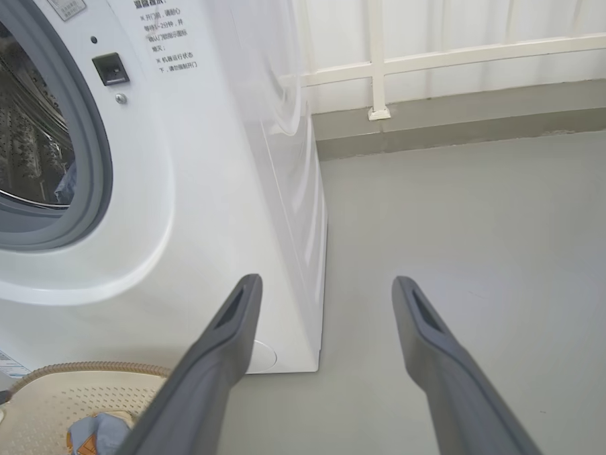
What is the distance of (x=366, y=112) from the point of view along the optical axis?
1080 mm

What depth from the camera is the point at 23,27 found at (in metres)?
0.24

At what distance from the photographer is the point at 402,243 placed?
695 millimetres

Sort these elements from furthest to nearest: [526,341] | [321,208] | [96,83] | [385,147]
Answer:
1. [385,147]
2. [321,208]
3. [526,341]
4. [96,83]

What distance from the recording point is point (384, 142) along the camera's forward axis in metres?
0.98

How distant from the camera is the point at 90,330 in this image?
0.47 m

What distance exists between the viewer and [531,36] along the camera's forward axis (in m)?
0.87

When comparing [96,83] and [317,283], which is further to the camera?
[317,283]

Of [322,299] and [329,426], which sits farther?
[322,299]

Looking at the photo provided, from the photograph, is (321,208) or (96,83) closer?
(96,83)

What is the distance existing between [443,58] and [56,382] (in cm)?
111.4

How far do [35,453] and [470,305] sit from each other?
0.70m

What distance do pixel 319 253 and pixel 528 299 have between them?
365 millimetres

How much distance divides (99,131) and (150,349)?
336 millimetres

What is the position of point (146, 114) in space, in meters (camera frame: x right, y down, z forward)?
(-0.130, -0.094, 0.275)

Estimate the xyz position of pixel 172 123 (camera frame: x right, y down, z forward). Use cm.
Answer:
(-10.2, -8.1, 26.0)

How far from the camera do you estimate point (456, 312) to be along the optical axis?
0.54m

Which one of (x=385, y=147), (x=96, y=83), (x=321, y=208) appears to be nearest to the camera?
(x=96, y=83)

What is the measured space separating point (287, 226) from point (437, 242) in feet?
1.43

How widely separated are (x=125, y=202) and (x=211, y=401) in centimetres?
32.7

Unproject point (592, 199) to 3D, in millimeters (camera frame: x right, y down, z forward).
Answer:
(636, -61, 672)

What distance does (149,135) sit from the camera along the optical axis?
0.29 m

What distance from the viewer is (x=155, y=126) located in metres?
0.28
